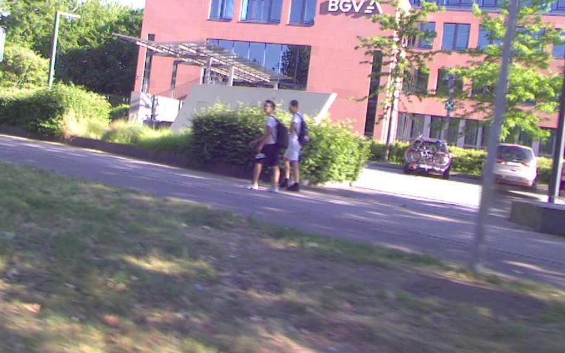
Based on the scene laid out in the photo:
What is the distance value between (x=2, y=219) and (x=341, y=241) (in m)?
4.00

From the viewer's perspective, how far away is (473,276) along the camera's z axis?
637 cm

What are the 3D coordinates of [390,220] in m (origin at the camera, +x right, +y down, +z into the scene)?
(1.80, 0.70, 10.46)

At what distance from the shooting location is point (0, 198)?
7856mm

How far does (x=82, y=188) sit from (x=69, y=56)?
197 ft

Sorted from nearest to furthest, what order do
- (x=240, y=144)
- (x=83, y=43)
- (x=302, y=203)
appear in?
(x=302, y=203), (x=240, y=144), (x=83, y=43)

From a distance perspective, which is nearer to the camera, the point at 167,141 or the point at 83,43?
the point at 167,141

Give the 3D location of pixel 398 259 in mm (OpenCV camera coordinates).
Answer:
(1257, 863, 6807)

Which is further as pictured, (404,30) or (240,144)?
(404,30)

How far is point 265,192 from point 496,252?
504 cm

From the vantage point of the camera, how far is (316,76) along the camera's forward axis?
156 feet

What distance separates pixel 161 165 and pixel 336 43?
3329 centimetres

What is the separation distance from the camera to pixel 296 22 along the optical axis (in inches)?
1897

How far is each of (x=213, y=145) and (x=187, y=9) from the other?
126 ft

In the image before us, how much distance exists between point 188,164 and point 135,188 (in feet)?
18.5

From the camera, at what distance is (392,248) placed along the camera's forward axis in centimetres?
753

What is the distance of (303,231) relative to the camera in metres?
8.13

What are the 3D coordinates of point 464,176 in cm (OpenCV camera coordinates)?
(850, -2, 2938)

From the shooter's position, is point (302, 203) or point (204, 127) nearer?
point (302, 203)

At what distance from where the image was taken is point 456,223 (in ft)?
36.6

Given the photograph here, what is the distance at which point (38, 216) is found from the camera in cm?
727

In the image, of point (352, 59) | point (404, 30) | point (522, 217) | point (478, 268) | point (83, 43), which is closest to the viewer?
point (478, 268)

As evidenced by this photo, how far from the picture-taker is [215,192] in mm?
11464
